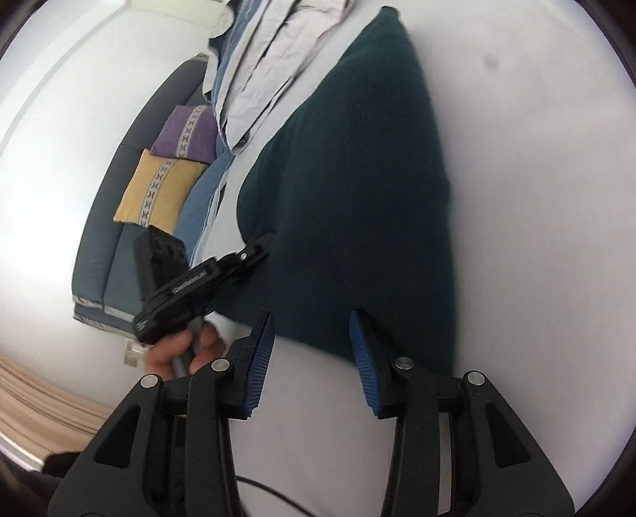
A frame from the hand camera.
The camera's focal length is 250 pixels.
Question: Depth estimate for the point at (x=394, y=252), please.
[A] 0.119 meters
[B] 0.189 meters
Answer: [A] 0.119 meters

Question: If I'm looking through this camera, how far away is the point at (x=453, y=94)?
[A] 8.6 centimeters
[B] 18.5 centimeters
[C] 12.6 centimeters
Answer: [C] 12.6 centimeters

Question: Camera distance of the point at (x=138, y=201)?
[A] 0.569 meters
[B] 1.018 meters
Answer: [B] 1.018 meters

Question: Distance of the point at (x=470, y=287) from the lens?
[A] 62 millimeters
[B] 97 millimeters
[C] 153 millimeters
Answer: [B] 97 millimeters

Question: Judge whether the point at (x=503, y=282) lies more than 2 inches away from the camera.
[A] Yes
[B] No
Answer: [A] Yes

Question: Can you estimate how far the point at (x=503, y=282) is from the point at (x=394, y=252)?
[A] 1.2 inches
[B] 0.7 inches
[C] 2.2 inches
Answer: [C] 2.2 inches

